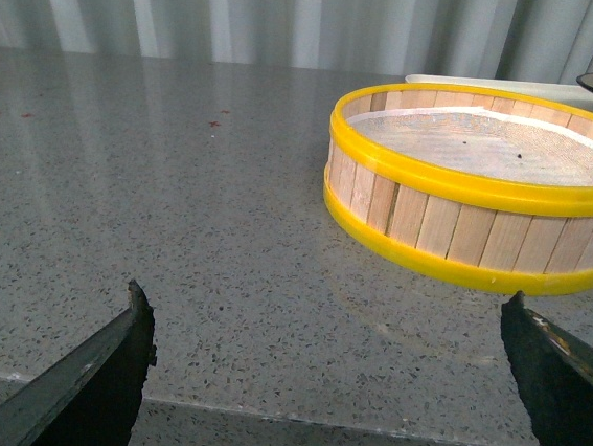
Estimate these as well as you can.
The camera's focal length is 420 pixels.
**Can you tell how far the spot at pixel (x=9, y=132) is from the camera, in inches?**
around 16.2 inches

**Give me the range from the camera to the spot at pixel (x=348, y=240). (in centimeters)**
around 27.5 centimeters

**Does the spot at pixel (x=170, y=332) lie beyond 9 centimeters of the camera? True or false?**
true

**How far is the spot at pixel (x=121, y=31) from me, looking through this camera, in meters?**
around 0.767 meters

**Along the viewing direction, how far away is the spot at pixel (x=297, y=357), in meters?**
around 0.189 meters

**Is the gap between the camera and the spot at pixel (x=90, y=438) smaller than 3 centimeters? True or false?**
false

